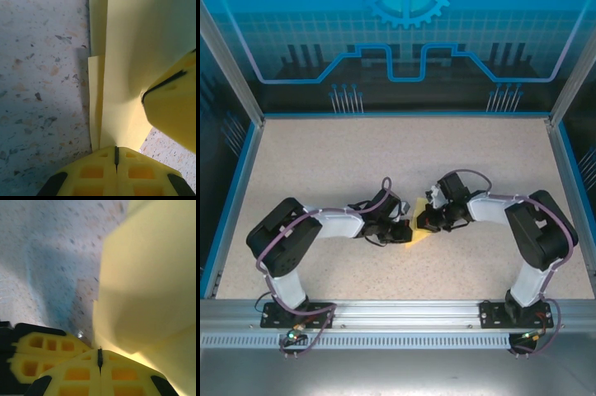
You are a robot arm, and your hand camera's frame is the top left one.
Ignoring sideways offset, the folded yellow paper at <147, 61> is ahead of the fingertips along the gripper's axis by 1in.
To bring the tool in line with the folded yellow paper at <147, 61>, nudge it right.
